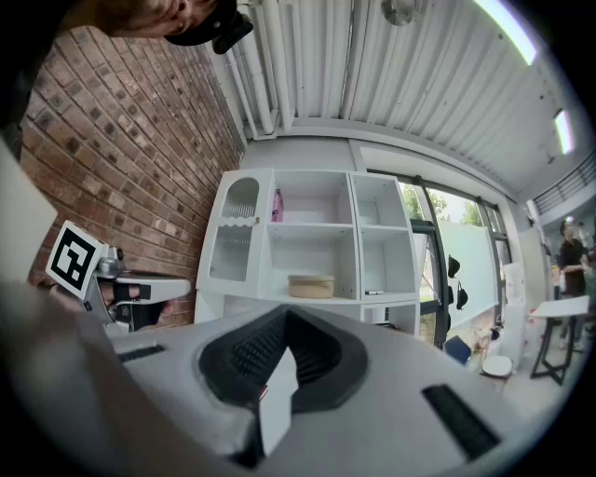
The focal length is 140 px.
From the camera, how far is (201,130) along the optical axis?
1.952 feet

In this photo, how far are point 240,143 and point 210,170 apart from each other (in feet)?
1.816

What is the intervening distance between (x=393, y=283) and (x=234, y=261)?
823mm

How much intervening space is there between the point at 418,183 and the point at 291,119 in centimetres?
179.5

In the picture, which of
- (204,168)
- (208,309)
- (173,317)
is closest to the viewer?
(173,317)

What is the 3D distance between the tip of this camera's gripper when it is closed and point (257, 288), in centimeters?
46.0

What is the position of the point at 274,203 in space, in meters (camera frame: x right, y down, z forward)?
(-0.111, -0.183, 0.732)

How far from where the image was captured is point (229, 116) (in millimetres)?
830

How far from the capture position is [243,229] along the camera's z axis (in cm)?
60.6

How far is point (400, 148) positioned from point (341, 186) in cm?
127.2

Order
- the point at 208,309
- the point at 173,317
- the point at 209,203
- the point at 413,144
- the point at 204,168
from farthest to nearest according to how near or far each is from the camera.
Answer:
the point at 413,144 > the point at 209,203 > the point at 204,168 > the point at 208,309 > the point at 173,317

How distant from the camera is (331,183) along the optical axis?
0.771 metres

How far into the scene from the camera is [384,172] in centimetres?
149.9

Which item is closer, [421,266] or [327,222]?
[327,222]

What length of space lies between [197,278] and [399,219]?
103.1 cm

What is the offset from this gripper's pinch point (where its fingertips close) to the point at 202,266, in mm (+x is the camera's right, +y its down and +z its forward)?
(-404, 76, 447)

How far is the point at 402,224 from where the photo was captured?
2.031 feet

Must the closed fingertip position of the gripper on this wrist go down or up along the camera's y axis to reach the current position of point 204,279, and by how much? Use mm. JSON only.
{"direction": "down", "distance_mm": 126}

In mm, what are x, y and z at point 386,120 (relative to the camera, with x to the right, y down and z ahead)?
(1023, -1306, 1124)

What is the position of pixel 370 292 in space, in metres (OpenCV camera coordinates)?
(0.323, 0.233, 0.541)

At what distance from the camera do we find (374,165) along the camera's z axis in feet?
4.668

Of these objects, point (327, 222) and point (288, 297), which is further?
point (327, 222)

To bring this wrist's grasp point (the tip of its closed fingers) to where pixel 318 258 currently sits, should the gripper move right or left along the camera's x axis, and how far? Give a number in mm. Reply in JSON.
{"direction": "right", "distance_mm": 146}

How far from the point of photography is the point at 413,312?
466 mm

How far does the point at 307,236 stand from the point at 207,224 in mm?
606

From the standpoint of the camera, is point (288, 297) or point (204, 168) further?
point (204, 168)

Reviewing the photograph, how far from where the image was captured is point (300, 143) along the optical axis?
1250mm
